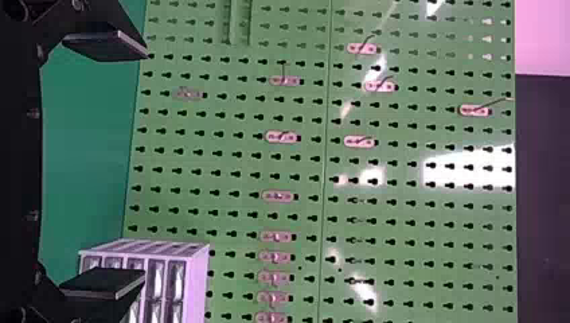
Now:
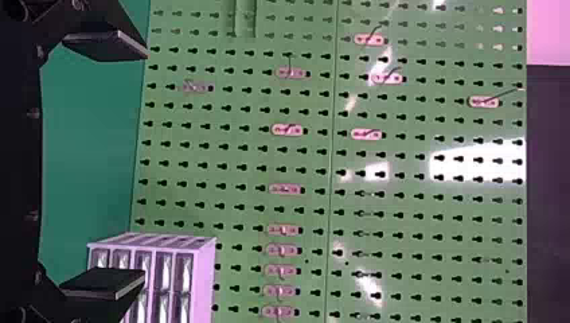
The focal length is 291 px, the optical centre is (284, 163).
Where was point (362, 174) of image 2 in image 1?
[355, 181]
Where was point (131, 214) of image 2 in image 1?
[123, 221]
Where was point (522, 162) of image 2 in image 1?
[511, 169]
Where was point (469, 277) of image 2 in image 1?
[461, 284]
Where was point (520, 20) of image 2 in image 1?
[509, 31]
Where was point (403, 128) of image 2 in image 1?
[396, 136]
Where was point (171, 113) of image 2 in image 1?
[165, 120]
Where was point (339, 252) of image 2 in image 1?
[332, 258]
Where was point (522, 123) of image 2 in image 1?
[511, 131]
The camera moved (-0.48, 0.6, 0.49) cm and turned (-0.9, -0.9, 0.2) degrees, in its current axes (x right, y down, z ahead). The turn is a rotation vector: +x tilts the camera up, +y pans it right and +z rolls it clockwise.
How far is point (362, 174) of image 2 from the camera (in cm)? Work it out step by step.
Same point in image 1: (355, 181)
Lens distortion: small
Without the rotation = (355, 181) rotated by (0.9, 0.9, -0.2) degrees = (360, 176)
Parallax in x = 360 − 362 = -2 px, too small to triangulate
Estimated depth ≈ 75.7 cm
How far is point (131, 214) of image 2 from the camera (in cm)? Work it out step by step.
Same point in image 1: (123, 221)
Lens distortion: small
Without the rotation = (123, 221) rotated by (0.9, 0.9, -0.2) degrees = (130, 216)
Parallax in y = 216 − 214 = 2 px, too small to triangulate
Estimated depth ≈ 72.7 cm
